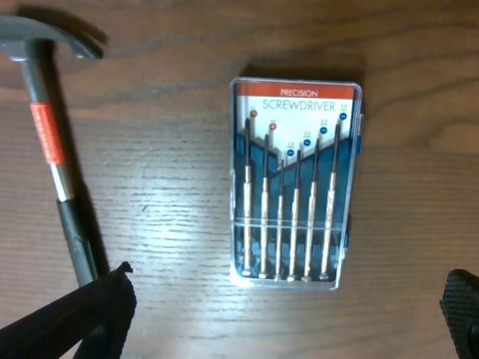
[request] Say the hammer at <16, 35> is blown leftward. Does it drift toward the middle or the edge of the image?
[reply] The edge.
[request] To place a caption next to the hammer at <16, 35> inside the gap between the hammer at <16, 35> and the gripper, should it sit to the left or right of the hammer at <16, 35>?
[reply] Right.
